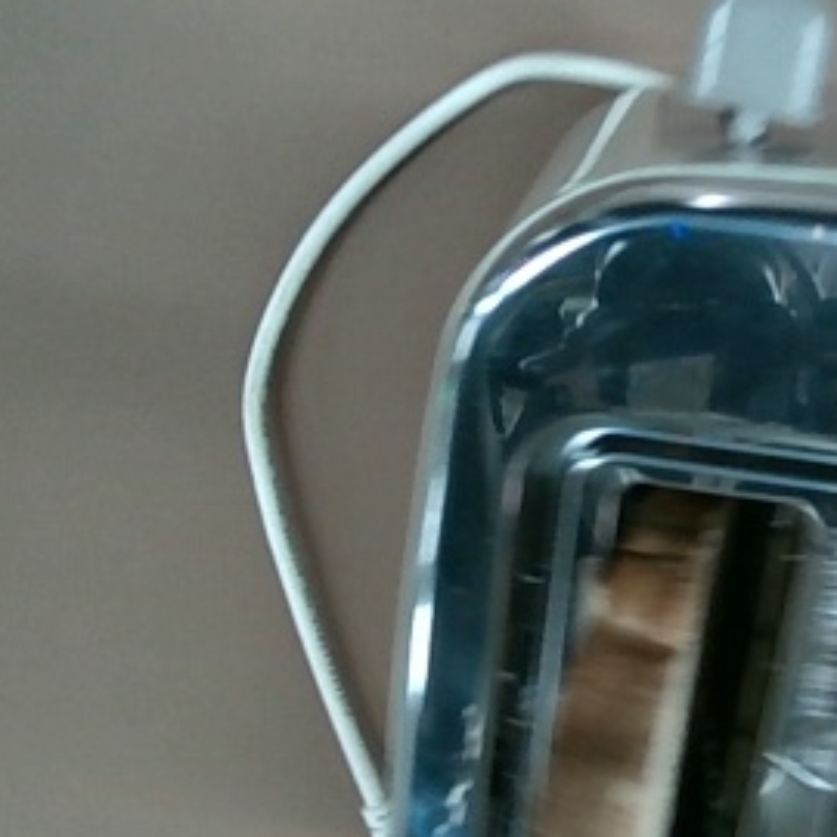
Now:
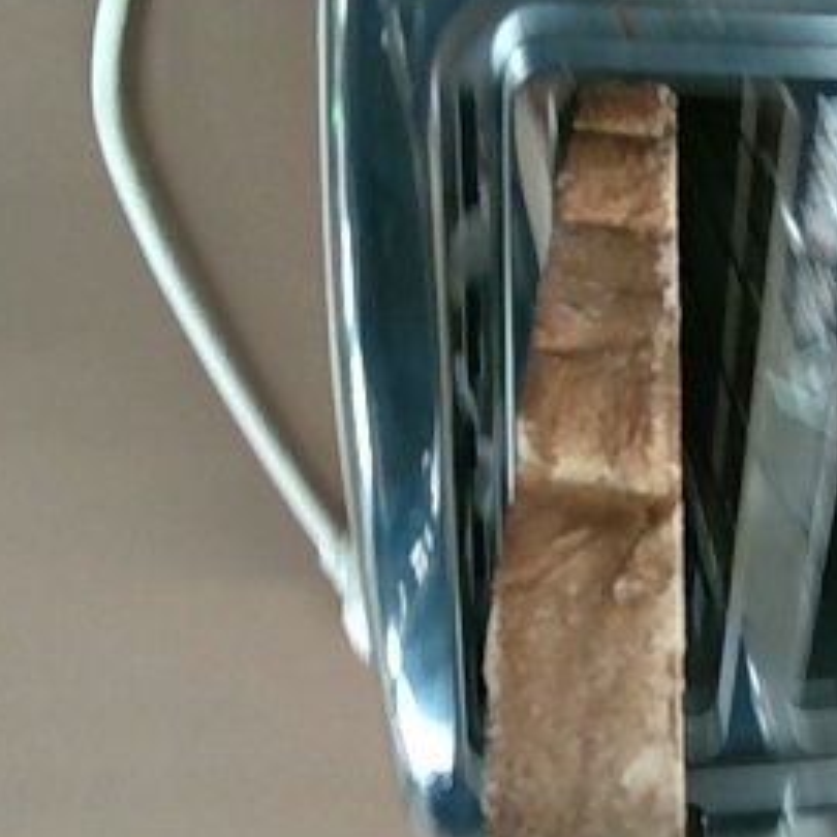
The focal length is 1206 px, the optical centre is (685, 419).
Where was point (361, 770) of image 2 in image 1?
out of view
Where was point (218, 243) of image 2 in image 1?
[326, 512]
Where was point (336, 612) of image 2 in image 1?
out of view
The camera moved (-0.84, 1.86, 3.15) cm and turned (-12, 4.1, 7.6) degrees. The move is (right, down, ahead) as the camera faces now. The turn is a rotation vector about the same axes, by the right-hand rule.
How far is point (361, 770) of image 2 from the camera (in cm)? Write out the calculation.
In image 1: out of view, so can't triangulate
Depth ~ 49.1 cm
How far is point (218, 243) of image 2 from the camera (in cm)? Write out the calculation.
In image 1: (326, 512)
Lens distortion: small
With the camera's turn undone = (326, 512) rotated by (12, -4.1, -7.6) degrees = (228, 312)
Parallax in y = 312 - 243 = 69 px
Pixels from centre = 312 - 419 = -107 px
Depth = (focal length * move down - pixels from centre * move ahead) / parallax = (1206 * 1.86 - (-107) * 3.15) / 69 = (2243.16 - (-337.05)) / 69 = 2580.21 / 69 = 37.4 cm
